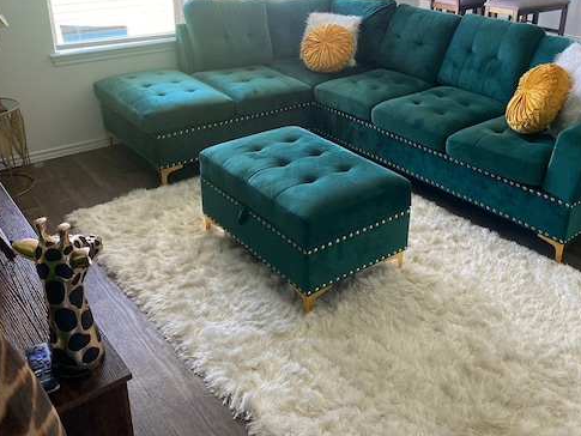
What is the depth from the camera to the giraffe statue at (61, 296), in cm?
115.2
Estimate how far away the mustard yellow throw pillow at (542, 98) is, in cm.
254.1
